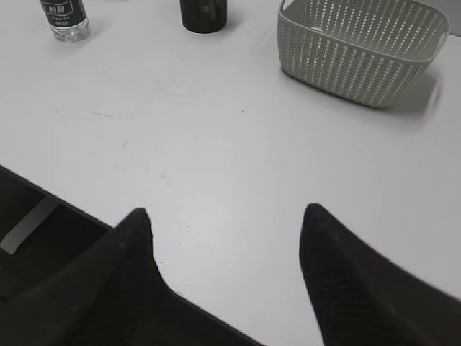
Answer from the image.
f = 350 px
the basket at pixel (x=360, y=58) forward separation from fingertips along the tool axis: 0.335 m.
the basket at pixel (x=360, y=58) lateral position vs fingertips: 0.165 m to the right.
